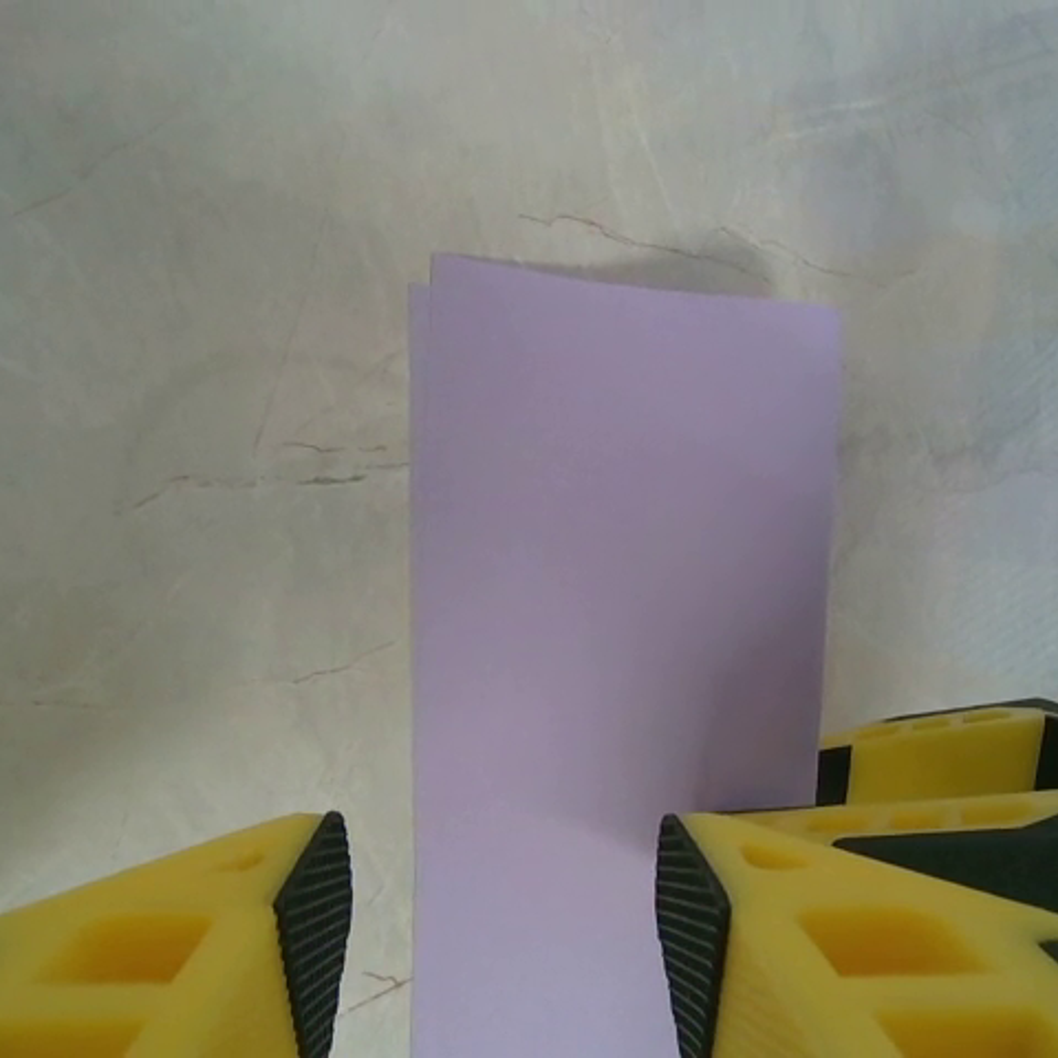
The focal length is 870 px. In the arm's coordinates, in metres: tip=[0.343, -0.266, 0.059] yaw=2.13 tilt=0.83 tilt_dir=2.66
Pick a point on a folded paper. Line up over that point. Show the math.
Folded paper: at (618, 554)
Spot straight below the gripper: (307, 769)
Gap right in the picture ≈ 0.064 m
Gap up in the picture ≈ 0.026 m
Picture right, in the arm's axes = (cos(yaw), sin(yaw)) = (cos(2.13), sin(2.13)) = (-0.531, 0.848)
Picture up, in the arm's axes = (-sin(yaw), cos(yaw)) = (-0.848, -0.531)
Move = gap right * picture right + gap up * picture up = 0.064 * (-0.531, 0.848) + 0.026 * (-0.848, -0.531) = (-0.056, 0.040) m
Goal = tip + move = (0.343, -0.266) + (-0.056, 0.040) = (0.287, -0.226) m
Distance to move = sqrt((-0.056)^2 + 0.040^2) = 0.069 m
Lined up already (within 0.02 m)? 0.069 >= 0.02, so no
